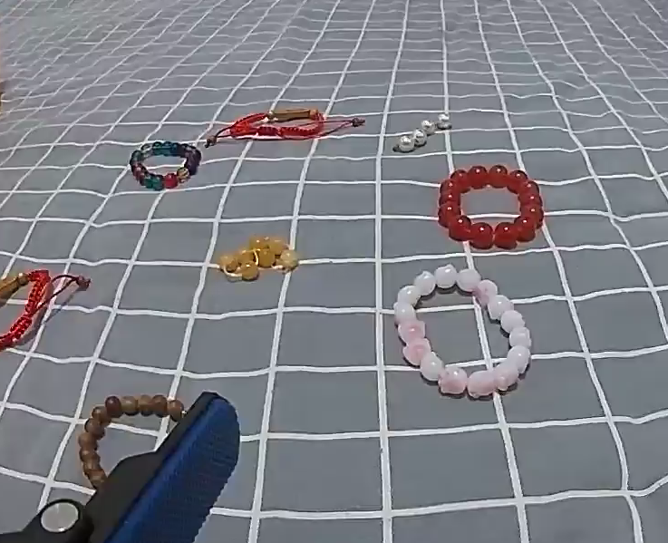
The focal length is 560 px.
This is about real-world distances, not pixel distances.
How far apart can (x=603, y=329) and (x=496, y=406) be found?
73 mm

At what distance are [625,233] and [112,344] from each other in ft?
0.967

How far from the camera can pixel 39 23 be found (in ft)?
2.814

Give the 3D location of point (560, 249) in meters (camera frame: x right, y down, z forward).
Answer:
(0.125, -0.012, 0.292)

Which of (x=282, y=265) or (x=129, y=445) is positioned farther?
(x=282, y=265)

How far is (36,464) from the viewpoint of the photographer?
0.716ft

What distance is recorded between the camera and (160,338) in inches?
10.82

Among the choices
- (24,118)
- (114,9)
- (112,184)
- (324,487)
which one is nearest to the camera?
(324,487)

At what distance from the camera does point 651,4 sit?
71.0cm

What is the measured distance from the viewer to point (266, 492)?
0.663 ft

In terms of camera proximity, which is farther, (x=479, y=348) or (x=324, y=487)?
(x=479, y=348)

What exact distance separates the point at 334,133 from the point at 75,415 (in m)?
0.275

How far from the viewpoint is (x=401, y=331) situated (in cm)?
25.4

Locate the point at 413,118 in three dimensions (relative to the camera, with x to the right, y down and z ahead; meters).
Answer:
(0.060, -0.121, 0.426)

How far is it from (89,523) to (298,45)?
59.7 cm

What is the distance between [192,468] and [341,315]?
18.0 centimetres

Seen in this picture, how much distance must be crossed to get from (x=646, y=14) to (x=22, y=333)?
85.6 cm

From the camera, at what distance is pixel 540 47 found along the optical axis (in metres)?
0.572

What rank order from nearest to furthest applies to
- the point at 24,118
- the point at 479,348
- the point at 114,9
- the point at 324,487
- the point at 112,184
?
1. the point at 324,487
2. the point at 479,348
3. the point at 112,184
4. the point at 24,118
5. the point at 114,9

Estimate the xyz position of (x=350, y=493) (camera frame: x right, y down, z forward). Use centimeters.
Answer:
(0.3, 8.3, 19.9)

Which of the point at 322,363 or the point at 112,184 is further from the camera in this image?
the point at 112,184

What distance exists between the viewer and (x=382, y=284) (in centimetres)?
28.6

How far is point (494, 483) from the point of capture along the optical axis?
195 millimetres
